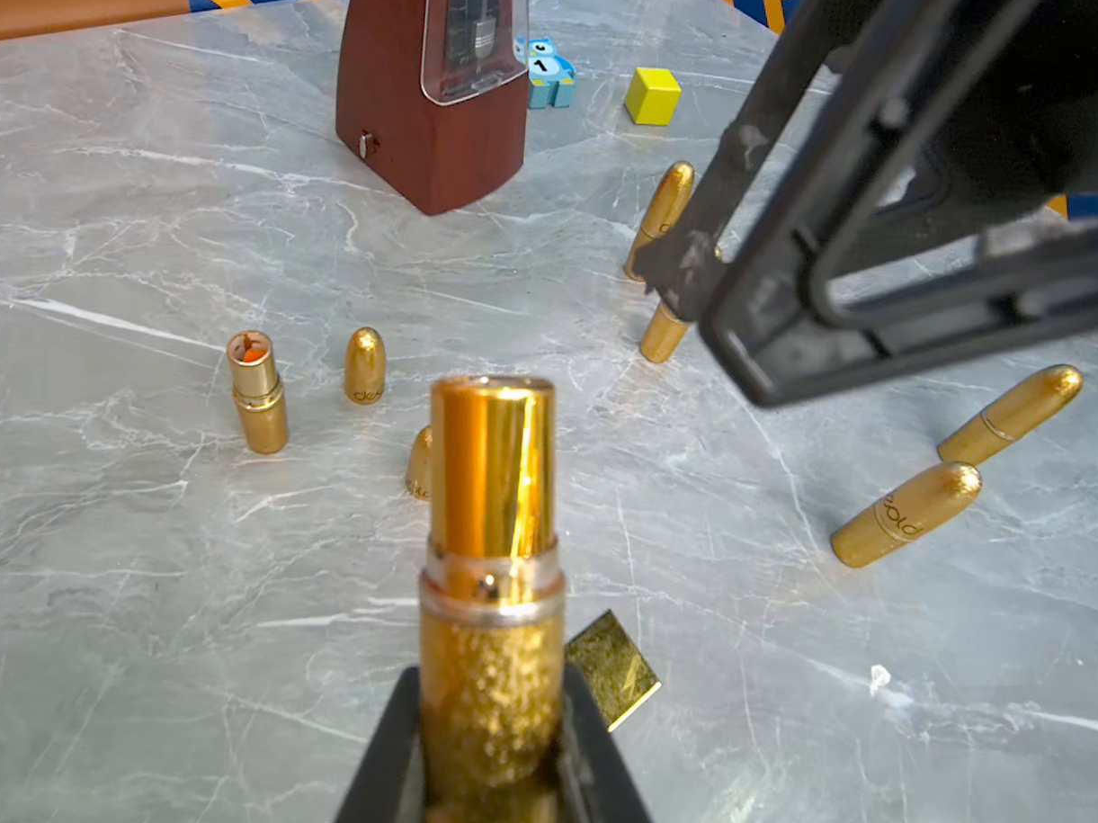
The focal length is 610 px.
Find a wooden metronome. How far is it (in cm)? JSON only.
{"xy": [431, 58], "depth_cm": 32.6}
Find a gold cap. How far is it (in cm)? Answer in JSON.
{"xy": [940, 492], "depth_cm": 23.7}
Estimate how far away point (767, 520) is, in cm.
29.1
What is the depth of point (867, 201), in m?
0.069
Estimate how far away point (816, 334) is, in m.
0.075
